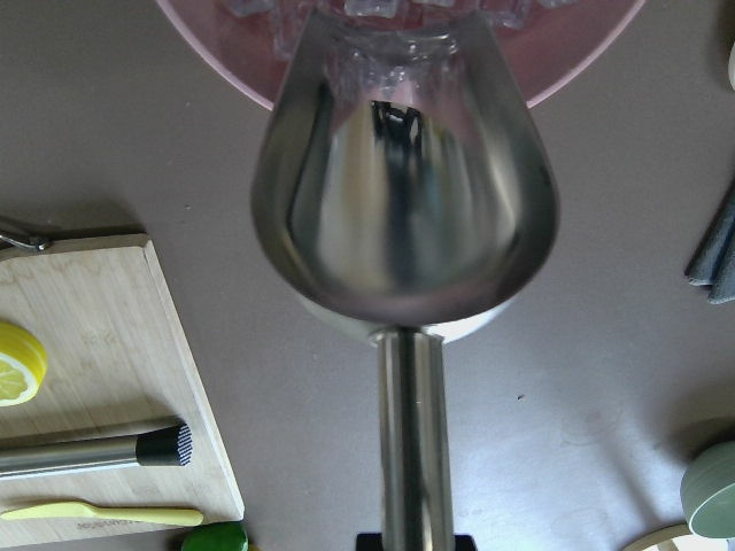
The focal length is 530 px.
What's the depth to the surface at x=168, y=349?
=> 38.2 cm.
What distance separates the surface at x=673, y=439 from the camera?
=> 54.4 cm.
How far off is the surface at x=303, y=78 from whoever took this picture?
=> 17.4 cm.
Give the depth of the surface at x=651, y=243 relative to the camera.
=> 38.9 cm.
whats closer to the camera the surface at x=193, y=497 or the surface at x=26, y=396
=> The surface at x=26, y=396.
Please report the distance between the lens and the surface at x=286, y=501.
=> 54.0 cm.
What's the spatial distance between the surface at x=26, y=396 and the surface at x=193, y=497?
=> 19.0 cm.
